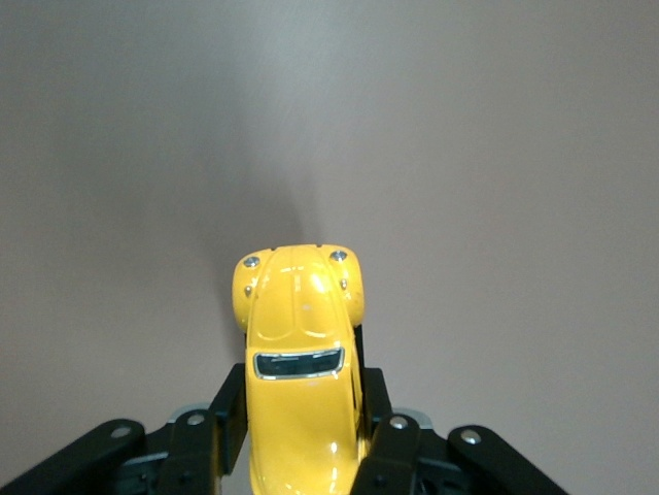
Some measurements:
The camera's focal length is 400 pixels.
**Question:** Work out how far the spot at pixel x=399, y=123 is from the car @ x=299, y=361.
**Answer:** It's about 18.0 centimeters.

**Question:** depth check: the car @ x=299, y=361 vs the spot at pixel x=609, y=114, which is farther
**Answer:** That's the spot at pixel x=609, y=114.

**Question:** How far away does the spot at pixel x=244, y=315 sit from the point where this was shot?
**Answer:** 13.6 centimeters, roughly.

